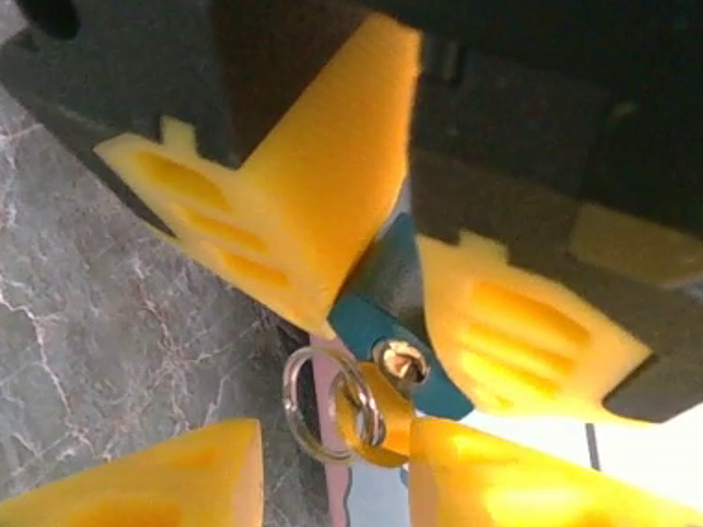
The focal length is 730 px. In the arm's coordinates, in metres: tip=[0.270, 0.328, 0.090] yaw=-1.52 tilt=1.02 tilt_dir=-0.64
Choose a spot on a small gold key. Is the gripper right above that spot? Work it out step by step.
Small gold key: at (384, 403)
Where the gripper would land: (63, 425)
Offset right in the image ≈ 0.012 m
Offset up in the image ≈ 0.005 m
Image right, in the arm's axes = (cos(yaw), sin(yaw)) = (cos(-1.52), sin(-1.52)) = (0.051, -0.999)
Image up, in the arm's axes = (-sin(yaw), cos(yaw)) = (0.999, 0.051)
Move = offset right × image right + offset up × image up = 0.012 × (0.051, -0.999) + 0.005 × (0.999, 0.051) = (0.006, -0.012) m
Target = tip + move = (0.270, 0.328) + (0.006, -0.012) = (0.276, 0.316) m
Distance to move = √(0.006² + (-0.012)²) = 0.013 m
Lined up (within 0.02 m)? 0.013 < 0.02, so yes
